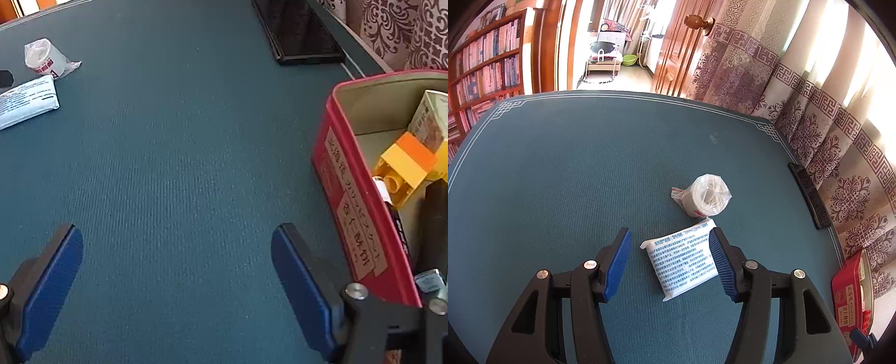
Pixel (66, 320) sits 17 cm from the camera.
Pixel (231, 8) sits 38 cm from the camera.
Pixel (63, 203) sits 22 cm from the camera.
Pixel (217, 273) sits 19 cm from the camera.
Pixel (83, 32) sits 38 cm from the camera.
